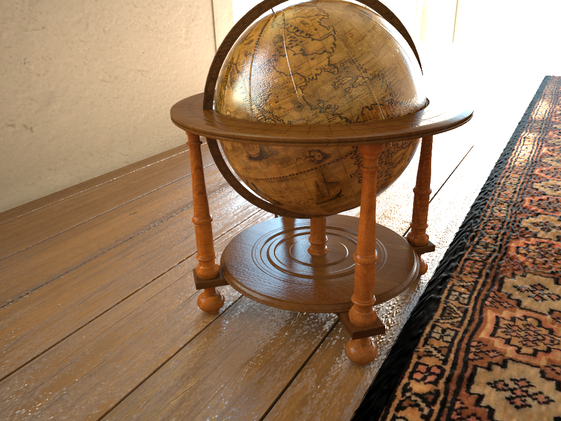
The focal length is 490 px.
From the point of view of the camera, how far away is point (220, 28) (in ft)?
18.2

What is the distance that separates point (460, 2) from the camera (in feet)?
50.1

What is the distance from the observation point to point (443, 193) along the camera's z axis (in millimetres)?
3727

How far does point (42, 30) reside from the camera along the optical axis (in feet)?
12.0

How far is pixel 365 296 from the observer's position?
187 cm

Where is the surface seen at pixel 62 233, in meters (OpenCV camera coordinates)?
(-1.47, 0.09, 3.26)

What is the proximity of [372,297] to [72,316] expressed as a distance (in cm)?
148

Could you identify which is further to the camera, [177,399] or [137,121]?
[137,121]

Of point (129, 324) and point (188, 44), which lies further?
point (188, 44)

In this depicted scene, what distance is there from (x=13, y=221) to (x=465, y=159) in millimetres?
3803

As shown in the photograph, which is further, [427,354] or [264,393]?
[427,354]

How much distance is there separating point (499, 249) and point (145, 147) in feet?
11.1

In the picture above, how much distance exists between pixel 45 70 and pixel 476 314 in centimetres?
348

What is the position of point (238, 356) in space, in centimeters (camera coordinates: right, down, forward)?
(-18, 58, 208)

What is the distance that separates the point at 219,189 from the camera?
3957 mm

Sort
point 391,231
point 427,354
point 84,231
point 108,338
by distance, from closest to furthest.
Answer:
point 427,354 < point 108,338 < point 391,231 < point 84,231

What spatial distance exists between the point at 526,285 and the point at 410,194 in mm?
1377

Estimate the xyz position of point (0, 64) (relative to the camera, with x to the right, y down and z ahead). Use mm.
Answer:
(-1982, -1099, 3442)

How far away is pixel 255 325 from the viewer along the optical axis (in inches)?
89.5

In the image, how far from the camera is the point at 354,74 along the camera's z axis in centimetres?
170

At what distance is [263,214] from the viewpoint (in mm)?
3477

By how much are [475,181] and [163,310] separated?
2.76 m

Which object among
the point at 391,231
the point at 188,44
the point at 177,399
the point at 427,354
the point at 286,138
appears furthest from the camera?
the point at 188,44
